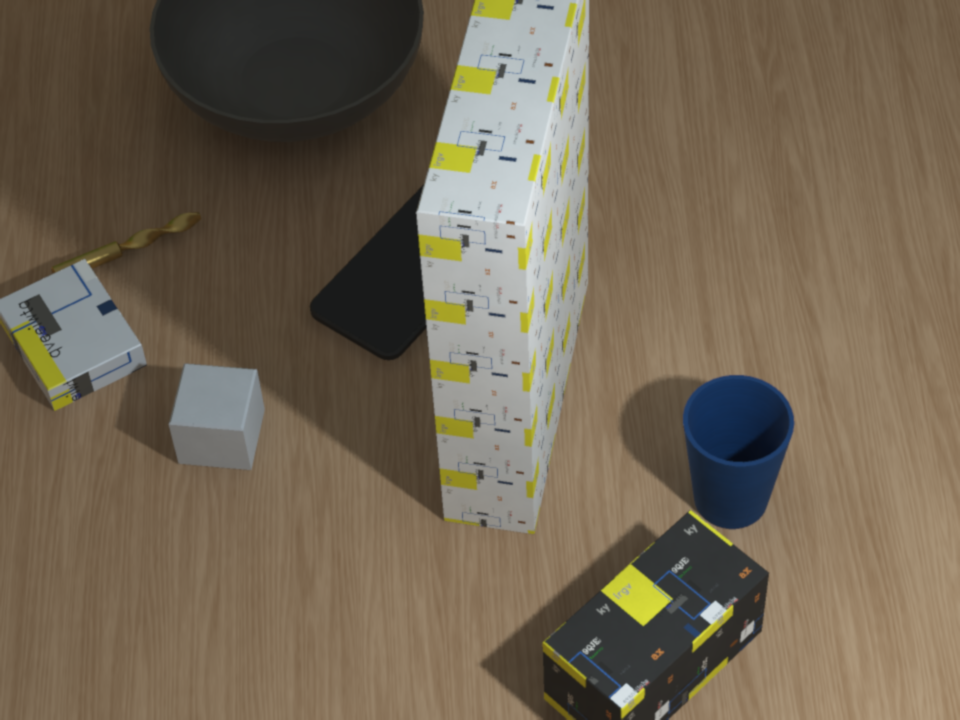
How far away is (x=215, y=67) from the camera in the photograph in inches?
68.13

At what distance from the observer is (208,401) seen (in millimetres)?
1503

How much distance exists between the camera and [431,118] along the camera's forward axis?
5.595 ft

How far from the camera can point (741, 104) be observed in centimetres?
170.3

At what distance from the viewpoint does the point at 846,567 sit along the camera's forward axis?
1.470 meters

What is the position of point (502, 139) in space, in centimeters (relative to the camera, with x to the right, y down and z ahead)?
(1.2, -12.1, 127.3)

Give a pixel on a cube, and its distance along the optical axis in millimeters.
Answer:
(217,416), 1496 millimeters

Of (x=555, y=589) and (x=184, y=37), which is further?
(x=184, y=37)

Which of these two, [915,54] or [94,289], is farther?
[915,54]

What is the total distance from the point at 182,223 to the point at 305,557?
0.290 m

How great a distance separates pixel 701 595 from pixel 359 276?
0.374 meters

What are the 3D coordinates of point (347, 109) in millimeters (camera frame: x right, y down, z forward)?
(-93, -176, 1629)

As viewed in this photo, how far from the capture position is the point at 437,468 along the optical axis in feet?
5.003

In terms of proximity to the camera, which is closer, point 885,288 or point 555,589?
point 555,589

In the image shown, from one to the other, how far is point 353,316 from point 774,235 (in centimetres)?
30.2

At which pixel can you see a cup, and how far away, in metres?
(735, 435), 1.489 metres

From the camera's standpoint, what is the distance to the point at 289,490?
4.983ft

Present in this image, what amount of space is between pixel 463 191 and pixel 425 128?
45.5cm

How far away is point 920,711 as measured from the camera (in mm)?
1409
